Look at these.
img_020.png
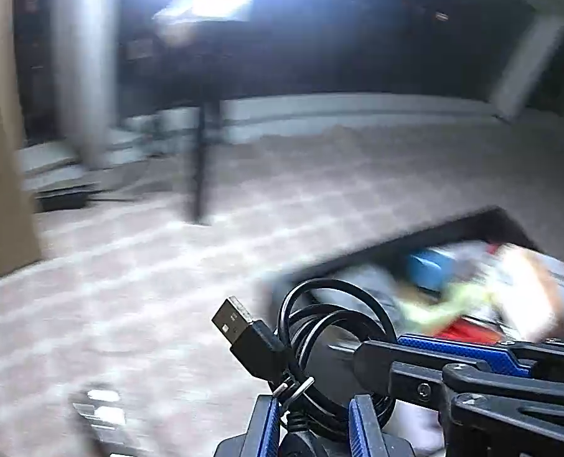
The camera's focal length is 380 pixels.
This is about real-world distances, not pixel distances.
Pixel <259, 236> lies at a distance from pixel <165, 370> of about 159 millimeters.
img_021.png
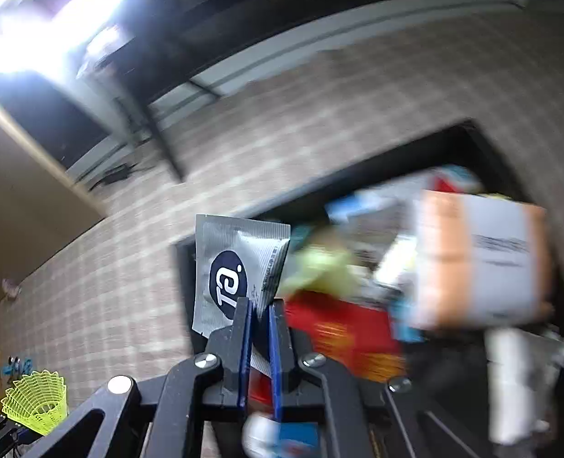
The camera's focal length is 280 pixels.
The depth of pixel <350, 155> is 276 millimeters.
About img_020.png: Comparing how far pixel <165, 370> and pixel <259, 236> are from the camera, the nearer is pixel <165, 370>.
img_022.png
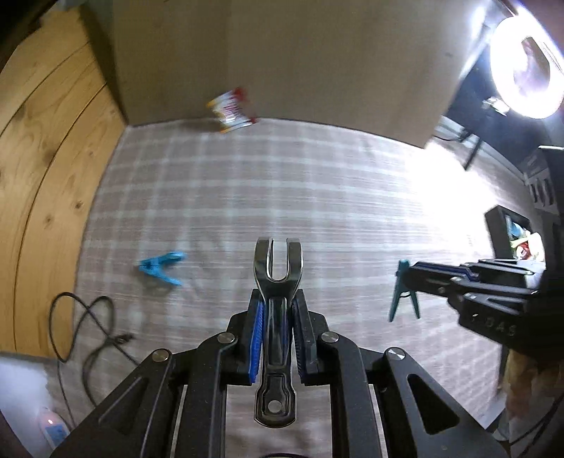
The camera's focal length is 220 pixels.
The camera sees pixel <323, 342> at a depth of 73 millimeters.
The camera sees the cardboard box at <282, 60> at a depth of 227 millimeters.
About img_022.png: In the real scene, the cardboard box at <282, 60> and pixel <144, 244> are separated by 295 millimeters, point to point.
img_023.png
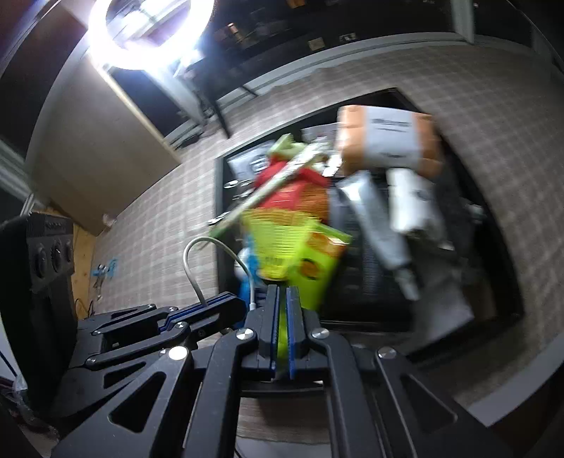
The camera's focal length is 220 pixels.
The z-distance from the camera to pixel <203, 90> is 406 millimeters.
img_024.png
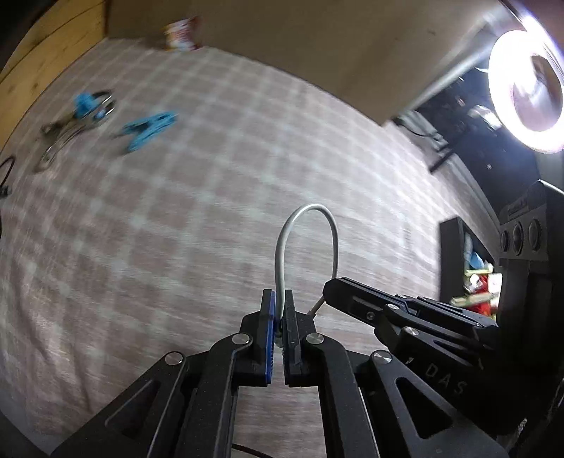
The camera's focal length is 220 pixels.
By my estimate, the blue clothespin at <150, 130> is 160 millimeters from the camera.
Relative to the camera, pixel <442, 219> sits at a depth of 314 millimeters.
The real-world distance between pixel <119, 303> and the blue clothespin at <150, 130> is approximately 154 millimeters.
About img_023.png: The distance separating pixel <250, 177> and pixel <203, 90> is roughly 317 millimeters.
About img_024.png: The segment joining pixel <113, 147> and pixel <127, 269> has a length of 117 millimeters.
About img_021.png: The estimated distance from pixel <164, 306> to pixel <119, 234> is 137 millimeters.
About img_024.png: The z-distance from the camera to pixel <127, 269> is 134 millimeters.
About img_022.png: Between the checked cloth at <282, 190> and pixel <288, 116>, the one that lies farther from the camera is pixel <288, 116>.
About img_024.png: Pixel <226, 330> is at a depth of 152 millimeters.
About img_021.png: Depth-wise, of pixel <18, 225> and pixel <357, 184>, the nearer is pixel <357, 184>.
